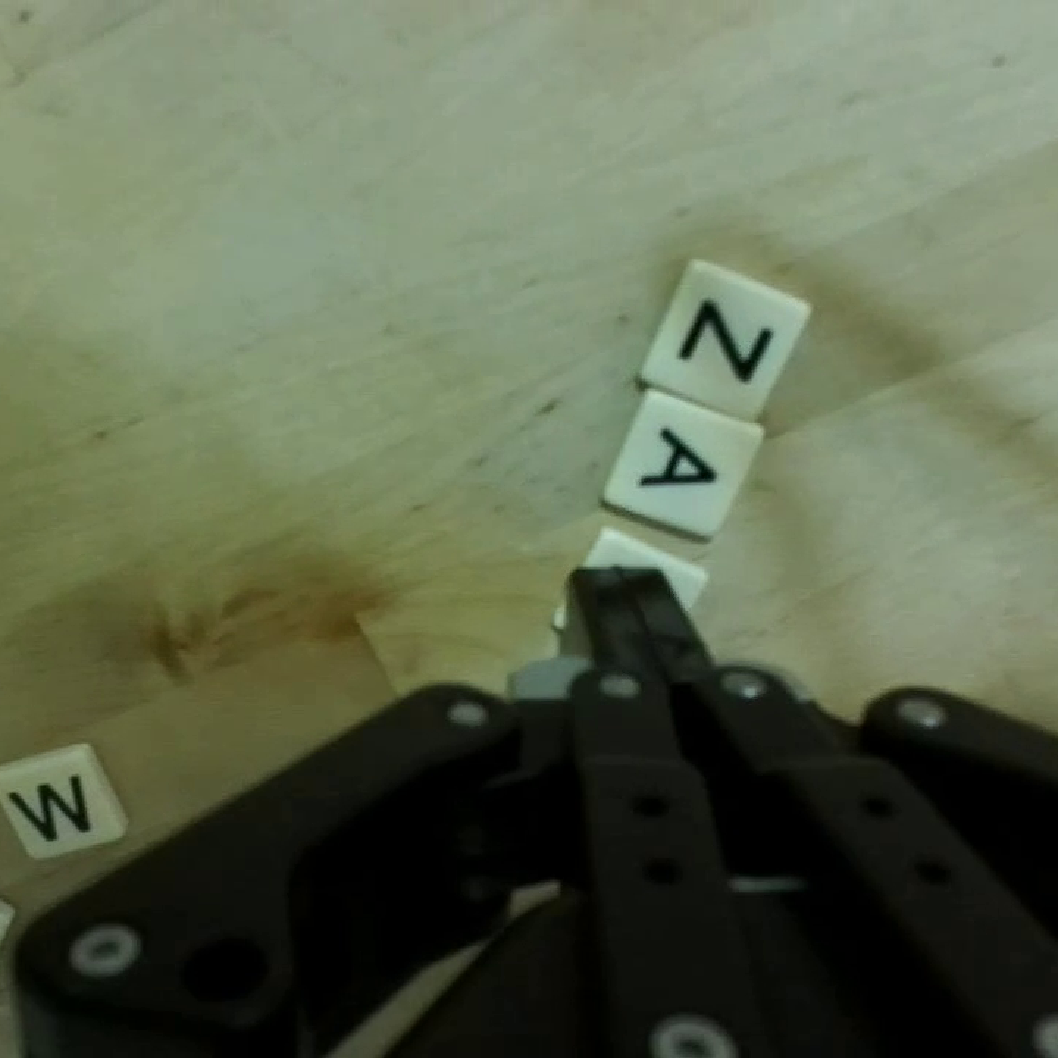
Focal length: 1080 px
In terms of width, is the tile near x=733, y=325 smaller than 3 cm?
yes
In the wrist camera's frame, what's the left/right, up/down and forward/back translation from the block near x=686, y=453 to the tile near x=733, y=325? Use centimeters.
right: 0.5 cm, up: 1.8 cm and back: 0.6 cm
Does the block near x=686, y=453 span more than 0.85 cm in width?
yes
